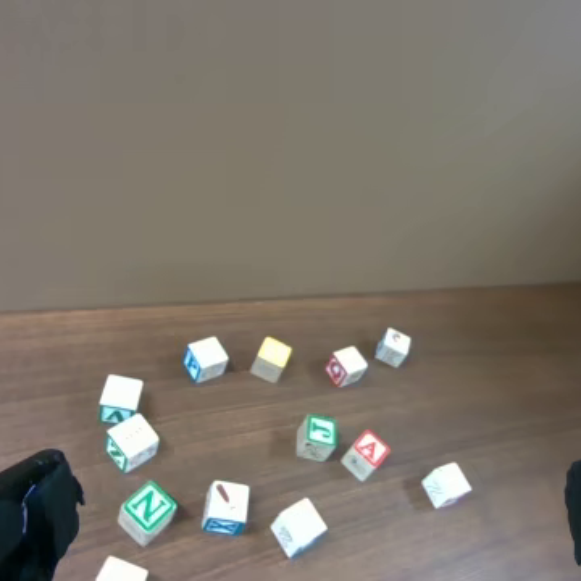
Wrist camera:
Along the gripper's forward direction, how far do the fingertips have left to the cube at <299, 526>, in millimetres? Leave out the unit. 221
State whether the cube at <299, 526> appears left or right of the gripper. left
